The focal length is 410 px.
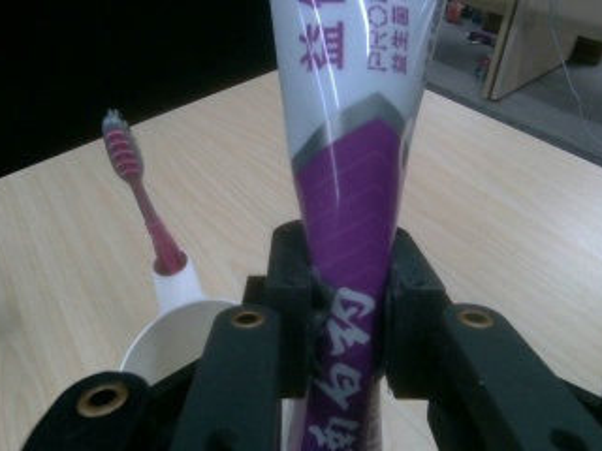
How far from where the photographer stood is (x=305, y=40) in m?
0.075

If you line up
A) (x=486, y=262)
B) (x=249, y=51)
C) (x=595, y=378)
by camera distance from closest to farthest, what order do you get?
1. (x=595, y=378)
2. (x=486, y=262)
3. (x=249, y=51)

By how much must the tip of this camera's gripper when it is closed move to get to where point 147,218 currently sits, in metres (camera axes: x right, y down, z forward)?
(-0.085, -0.010, 0.092)

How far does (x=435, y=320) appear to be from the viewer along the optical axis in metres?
0.074

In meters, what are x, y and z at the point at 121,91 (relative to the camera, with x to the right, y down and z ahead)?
(-0.236, -0.177, 0.534)

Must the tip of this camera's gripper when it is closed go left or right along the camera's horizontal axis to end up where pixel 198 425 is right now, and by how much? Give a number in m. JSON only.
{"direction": "left", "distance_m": 0.020}

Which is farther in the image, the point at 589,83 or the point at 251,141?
the point at 589,83

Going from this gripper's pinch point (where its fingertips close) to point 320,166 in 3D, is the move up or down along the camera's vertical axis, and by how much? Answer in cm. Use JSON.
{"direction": "up", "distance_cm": 1.8}

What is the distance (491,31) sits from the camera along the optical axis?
7.155 feet

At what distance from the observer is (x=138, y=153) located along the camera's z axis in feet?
0.589

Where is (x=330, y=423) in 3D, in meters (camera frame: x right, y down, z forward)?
(0.005, 0.037, 0.077)

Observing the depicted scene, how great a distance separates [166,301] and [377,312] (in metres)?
0.159

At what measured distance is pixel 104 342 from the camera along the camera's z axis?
0.304 meters

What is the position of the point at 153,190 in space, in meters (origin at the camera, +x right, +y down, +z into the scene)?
(-0.154, -0.036, 0.424)

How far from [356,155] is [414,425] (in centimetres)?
23.4

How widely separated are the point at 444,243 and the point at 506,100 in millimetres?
1664

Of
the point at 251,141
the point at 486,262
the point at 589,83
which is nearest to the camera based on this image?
the point at 486,262

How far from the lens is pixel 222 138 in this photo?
1.588 feet

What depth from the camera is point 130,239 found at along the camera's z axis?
0.376 meters

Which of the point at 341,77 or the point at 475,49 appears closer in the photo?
the point at 341,77

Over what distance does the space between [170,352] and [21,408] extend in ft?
0.472

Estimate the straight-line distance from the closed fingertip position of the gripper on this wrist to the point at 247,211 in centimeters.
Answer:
29.0

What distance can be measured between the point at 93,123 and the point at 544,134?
63.02 inches

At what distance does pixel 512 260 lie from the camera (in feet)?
1.113

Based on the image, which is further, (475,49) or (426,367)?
(475,49)

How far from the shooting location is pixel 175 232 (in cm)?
38.1

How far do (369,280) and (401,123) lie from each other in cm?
3.1
